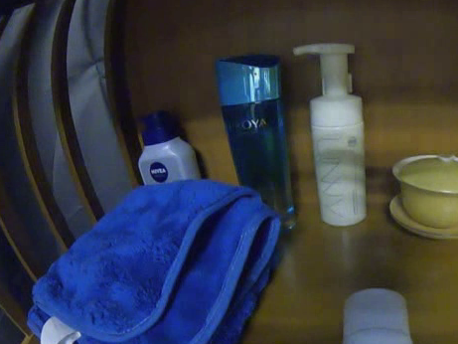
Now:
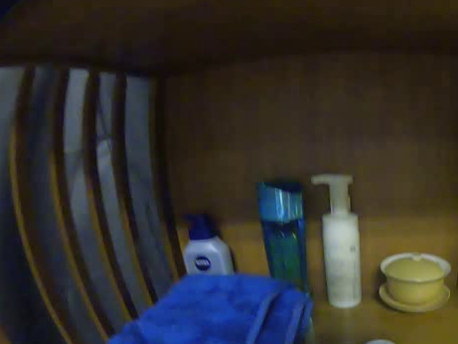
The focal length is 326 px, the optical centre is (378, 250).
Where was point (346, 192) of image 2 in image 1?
[344, 66]
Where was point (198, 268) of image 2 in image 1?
[154, 180]
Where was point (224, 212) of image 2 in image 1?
[190, 105]
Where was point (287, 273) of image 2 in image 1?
[259, 178]
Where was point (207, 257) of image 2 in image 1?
[163, 163]
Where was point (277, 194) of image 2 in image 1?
[244, 70]
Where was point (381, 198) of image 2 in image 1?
[397, 81]
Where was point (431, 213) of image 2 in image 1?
out of view
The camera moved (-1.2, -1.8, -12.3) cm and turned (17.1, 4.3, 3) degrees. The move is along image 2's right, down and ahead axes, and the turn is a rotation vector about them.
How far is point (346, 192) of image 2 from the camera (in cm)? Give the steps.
Match in image 1: (344, 66)
Lens distortion: too large to triangulate
Depth by eye ≈ 37.9 cm
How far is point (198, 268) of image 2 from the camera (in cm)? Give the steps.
Match in image 1: (154, 180)
Lens distortion: too large to triangulate
Depth by eye ≈ 38.6 cm
